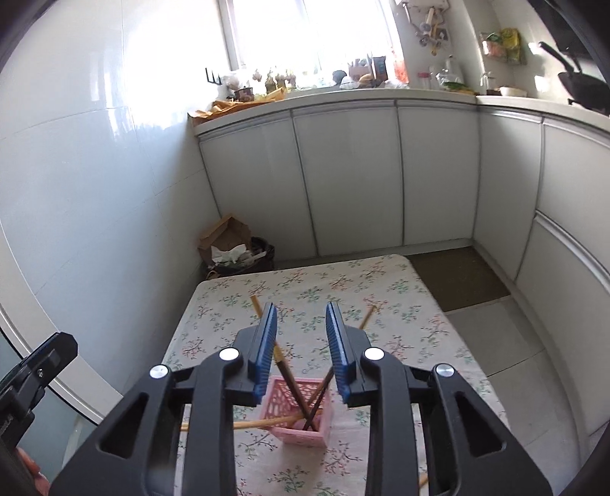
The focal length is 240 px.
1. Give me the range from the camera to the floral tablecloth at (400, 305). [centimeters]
44.5 centimeters
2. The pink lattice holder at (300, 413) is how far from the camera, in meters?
0.249 meters
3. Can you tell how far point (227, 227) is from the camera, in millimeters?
865 millimeters
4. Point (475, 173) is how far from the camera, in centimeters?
78.5 centimeters
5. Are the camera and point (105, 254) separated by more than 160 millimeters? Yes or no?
yes
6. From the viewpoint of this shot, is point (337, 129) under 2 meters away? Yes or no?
yes
